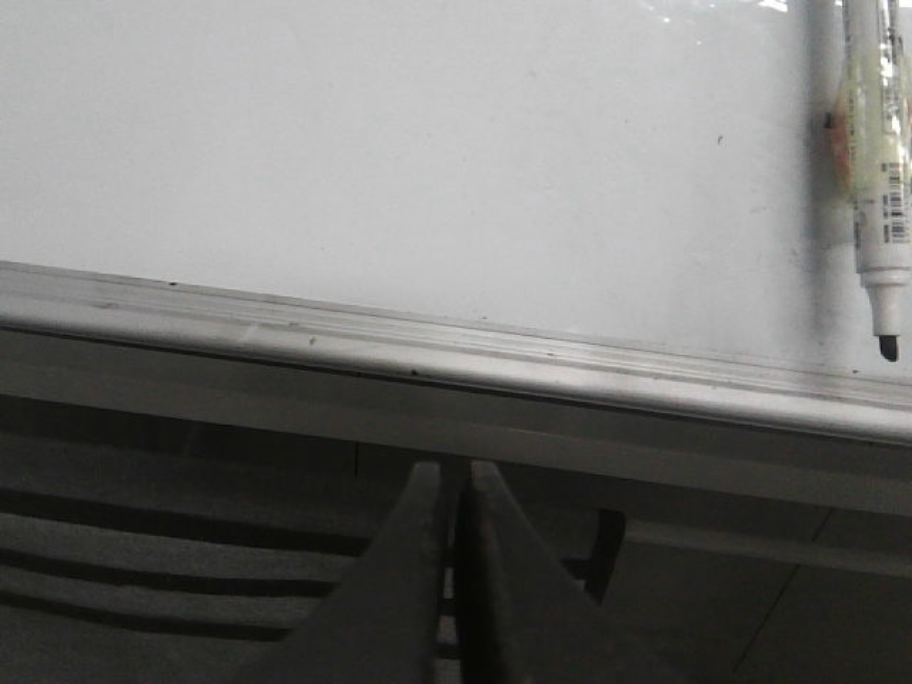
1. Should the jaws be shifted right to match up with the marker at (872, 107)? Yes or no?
Yes
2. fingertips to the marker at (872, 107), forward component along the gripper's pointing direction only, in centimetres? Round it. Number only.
13
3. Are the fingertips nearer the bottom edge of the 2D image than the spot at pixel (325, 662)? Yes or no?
No
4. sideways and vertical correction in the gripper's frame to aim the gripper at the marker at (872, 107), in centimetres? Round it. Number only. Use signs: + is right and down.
13, -5
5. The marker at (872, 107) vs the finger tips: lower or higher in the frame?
Higher
